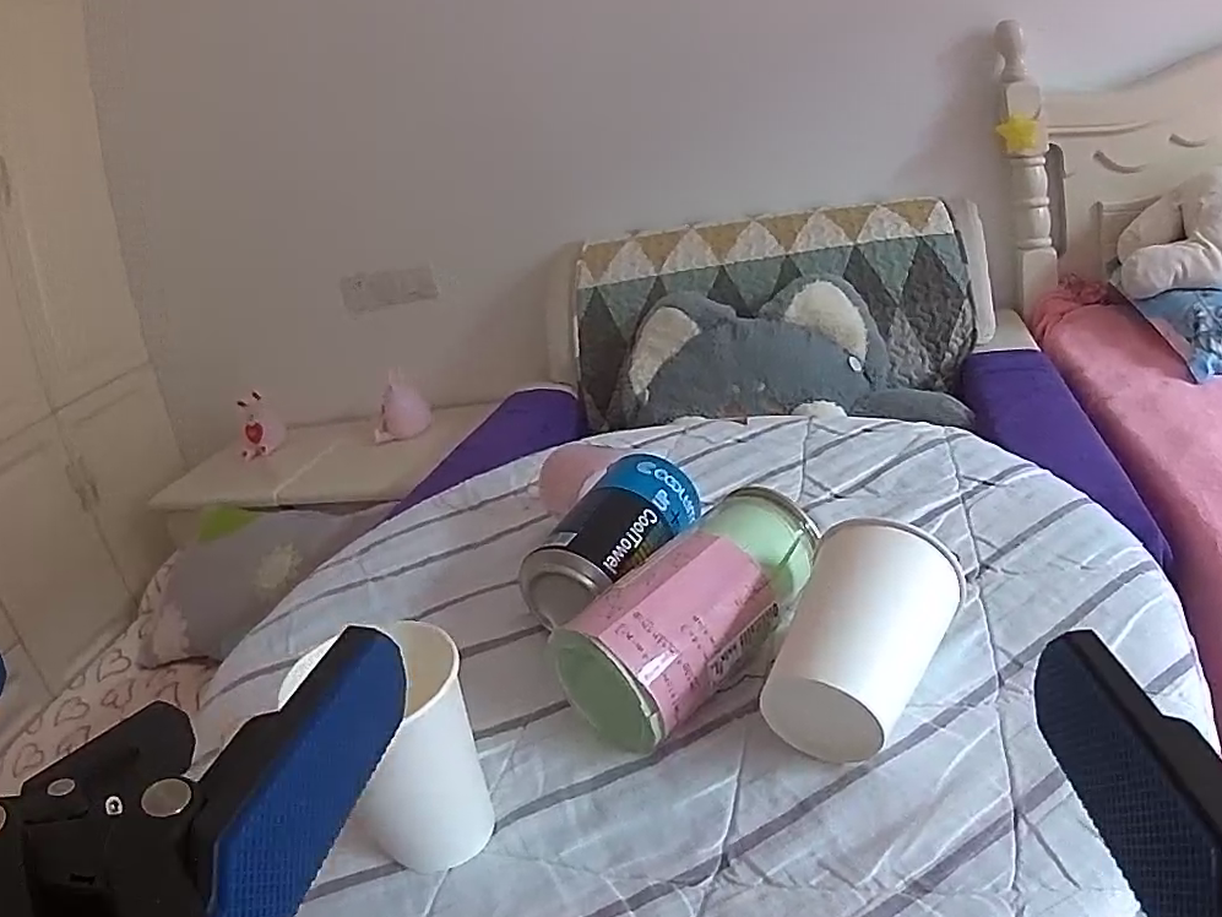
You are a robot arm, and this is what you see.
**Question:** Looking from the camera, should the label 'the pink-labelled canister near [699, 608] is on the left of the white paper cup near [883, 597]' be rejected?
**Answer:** no

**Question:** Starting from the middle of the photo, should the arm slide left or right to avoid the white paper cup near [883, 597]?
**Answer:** left

